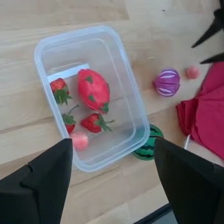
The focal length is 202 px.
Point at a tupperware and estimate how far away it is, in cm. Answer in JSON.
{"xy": [43, 53], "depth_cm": 23.9}
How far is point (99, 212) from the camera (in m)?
0.345
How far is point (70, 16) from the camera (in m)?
0.337
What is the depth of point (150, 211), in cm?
38.9
